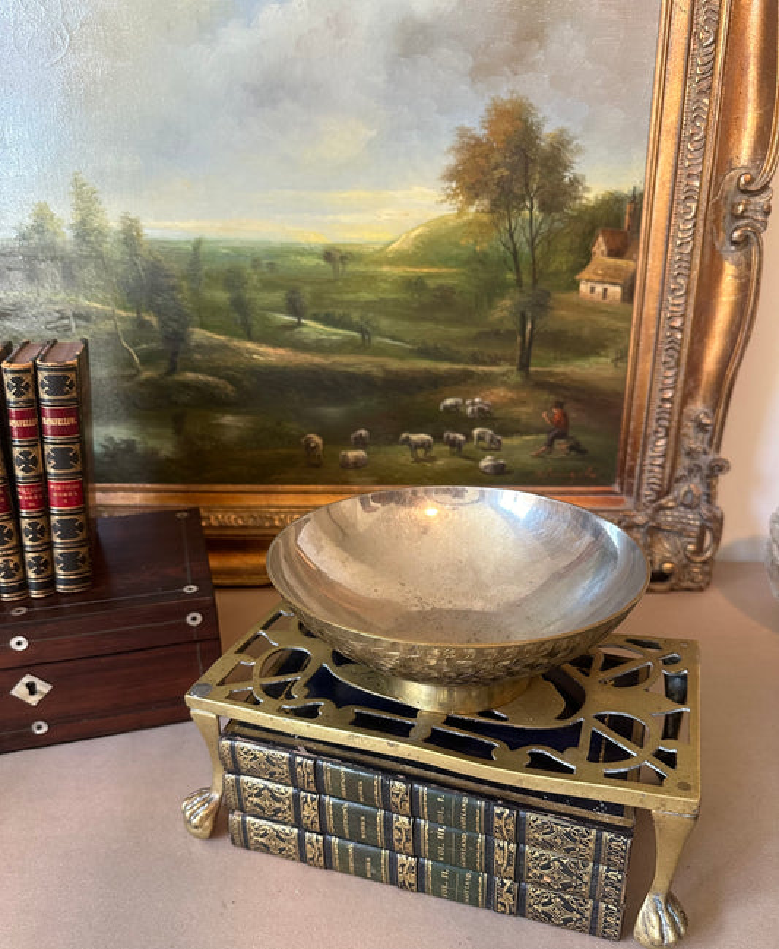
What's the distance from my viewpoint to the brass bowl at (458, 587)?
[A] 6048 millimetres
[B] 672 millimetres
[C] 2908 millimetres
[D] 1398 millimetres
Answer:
[B]
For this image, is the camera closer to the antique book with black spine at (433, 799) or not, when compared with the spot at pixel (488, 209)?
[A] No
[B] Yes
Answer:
[B]
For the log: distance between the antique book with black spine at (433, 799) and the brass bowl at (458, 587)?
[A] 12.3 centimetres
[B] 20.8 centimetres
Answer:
[A]
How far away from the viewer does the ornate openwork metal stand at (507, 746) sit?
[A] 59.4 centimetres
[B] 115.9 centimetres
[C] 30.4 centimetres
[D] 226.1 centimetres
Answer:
[A]
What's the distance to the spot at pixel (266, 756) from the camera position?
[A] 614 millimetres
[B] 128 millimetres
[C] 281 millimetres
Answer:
[A]
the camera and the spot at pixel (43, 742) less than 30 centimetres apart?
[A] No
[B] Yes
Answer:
[A]
